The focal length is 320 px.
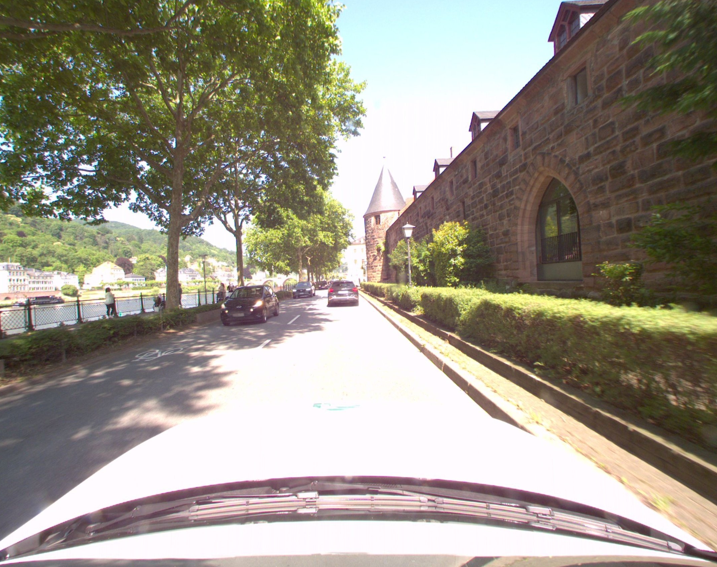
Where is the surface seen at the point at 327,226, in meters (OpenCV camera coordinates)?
(-5.07, -8.88, 50.42)

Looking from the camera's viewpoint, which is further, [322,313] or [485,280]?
[485,280]

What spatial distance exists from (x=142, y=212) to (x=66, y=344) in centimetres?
1886

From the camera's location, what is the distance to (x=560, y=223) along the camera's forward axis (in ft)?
50.6

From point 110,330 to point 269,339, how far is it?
4.16 metres

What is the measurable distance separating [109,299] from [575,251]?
2180cm

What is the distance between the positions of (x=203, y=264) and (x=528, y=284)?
782 inches

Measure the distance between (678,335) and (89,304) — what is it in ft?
67.4

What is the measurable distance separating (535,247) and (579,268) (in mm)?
2732

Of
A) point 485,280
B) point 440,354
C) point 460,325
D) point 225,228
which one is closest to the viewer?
point 440,354

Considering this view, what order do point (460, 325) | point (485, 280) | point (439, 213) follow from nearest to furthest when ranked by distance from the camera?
point (460, 325) → point (485, 280) → point (439, 213)

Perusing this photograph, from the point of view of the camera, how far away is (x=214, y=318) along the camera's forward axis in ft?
48.6

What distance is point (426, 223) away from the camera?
29.9 m

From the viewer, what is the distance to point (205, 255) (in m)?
22.2

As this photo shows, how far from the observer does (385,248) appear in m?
50.5

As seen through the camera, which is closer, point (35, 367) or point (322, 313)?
point (35, 367)

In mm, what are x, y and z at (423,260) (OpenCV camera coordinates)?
(5071, -1849, 26417)

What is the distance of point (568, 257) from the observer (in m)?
13.1

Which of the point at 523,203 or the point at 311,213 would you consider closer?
the point at 523,203

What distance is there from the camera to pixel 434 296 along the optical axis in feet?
27.1

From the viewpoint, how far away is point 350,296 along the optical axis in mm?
17932

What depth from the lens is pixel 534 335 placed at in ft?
14.0

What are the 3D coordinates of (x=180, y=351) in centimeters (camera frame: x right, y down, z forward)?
(-428, 161, 748)
